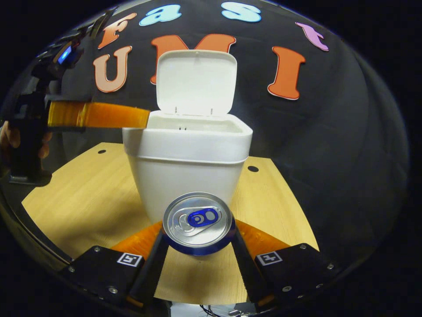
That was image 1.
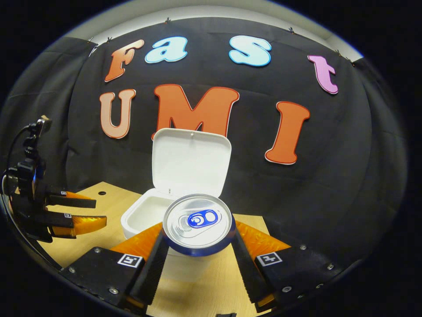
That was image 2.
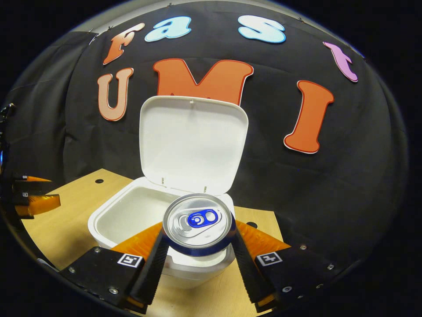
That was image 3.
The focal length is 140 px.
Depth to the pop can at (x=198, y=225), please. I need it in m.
0.112 m
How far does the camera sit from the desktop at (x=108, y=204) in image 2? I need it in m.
0.547 m
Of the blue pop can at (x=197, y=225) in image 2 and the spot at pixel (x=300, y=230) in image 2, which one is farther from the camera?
The spot at pixel (x=300, y=230) in image 2
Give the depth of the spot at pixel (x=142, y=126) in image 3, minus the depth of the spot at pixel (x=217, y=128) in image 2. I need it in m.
-0.277 m
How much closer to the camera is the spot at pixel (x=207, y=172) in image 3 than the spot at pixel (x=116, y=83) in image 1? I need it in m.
0.131 m
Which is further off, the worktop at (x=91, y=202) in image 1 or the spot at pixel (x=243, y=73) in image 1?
The spot at pixel (x=243, y=73) in image 1
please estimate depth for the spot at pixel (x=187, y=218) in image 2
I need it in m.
0.117 m
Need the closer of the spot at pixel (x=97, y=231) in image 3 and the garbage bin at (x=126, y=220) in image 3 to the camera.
The spot at pixel (x=97, y=231) in image 3
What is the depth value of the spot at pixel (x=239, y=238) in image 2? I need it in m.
0.103 m
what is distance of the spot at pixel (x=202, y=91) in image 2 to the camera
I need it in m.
0.467 m
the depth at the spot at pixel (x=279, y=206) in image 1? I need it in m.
0.333 m
